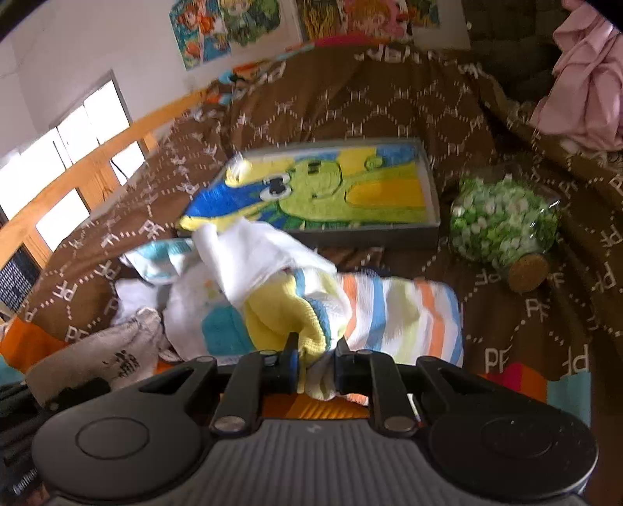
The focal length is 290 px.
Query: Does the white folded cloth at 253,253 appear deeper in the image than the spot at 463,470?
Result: yes
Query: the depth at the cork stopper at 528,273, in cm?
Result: 22.1 cm
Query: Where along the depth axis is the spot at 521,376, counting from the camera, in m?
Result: 0.174 m
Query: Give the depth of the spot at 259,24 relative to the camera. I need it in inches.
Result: 33.0 in
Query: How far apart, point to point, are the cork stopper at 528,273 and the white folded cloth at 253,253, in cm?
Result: 25.4 cm
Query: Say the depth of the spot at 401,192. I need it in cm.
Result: 41.2 cm
